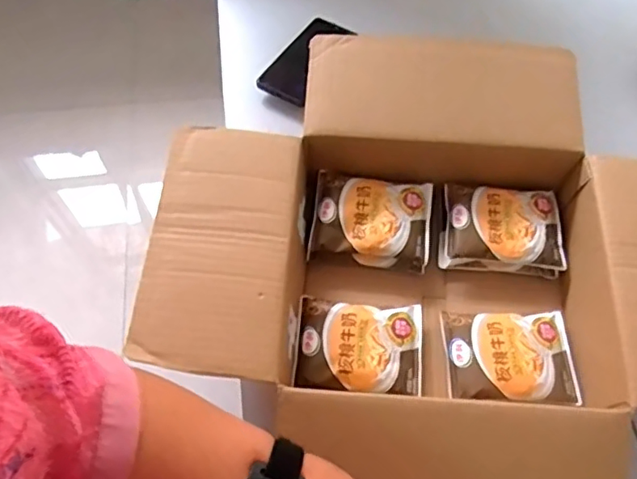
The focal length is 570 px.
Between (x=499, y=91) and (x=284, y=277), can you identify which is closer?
(x=284, y=277)

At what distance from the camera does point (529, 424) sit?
1.610 feet

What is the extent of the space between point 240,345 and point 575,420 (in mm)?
295

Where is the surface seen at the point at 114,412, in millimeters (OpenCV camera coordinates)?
(-116, 98, 325)

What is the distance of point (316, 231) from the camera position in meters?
0.64

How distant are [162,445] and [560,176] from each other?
513 mm

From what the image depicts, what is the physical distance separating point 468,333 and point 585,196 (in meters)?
0.19

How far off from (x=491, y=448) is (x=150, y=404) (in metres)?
0.30

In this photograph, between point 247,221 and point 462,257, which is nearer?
point 247,221

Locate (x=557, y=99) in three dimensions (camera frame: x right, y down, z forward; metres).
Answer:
(0.259, -0.151, 0.622)

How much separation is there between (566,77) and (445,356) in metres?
0.33

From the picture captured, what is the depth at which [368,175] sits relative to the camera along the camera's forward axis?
26.44 inches

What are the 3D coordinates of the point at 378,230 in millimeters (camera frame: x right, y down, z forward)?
(66, -10, 632)

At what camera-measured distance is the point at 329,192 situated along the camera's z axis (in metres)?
0.66

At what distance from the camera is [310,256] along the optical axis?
65.2 centimetres

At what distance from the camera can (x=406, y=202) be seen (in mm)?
641

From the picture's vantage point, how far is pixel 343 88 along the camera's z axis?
24.85 inches

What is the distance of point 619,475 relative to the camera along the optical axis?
0.49 m

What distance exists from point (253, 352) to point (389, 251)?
205 mm

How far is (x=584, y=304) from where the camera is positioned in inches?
23.14

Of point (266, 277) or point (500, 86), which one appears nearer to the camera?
point (266, 277)
